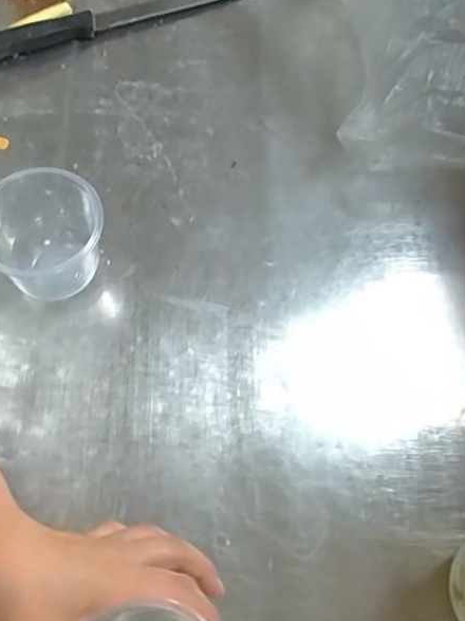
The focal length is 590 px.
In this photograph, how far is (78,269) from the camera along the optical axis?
0.502 meters

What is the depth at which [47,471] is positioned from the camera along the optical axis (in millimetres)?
437

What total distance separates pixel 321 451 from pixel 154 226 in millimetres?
233

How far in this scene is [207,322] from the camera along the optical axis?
0.489 m

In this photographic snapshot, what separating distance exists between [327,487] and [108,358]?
0.624 ft

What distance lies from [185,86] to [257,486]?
1.284ft

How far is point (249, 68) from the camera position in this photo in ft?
1.995

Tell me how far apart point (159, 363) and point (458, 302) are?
25.3 centimetres

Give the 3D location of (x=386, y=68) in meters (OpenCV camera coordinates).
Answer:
(0.131, -0.206, 0.497)

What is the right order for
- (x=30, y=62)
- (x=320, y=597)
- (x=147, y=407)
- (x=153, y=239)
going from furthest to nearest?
1. (x=30, y=62)
2. (x=153, y=239)
3. (x=147, y=407)
4. (x=320, y=597)

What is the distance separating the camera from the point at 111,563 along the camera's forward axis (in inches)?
13.60

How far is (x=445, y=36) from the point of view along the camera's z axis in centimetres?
47.8

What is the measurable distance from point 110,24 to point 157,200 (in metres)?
0.232

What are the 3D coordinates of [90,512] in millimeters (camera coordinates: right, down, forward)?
(-100, 141, 427)

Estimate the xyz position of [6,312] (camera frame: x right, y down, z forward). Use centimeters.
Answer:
(-18.8, 0.2, 48.7)

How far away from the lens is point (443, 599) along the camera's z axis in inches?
17.93

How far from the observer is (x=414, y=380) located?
1.561ft

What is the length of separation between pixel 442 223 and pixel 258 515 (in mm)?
296

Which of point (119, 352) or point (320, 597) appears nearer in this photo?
point (320, 597)

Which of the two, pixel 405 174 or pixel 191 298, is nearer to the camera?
pixel 191 298

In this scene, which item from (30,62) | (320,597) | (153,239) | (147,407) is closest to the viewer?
(320,597)

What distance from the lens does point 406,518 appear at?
17.41 inches

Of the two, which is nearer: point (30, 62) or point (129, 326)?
point (129, 326)
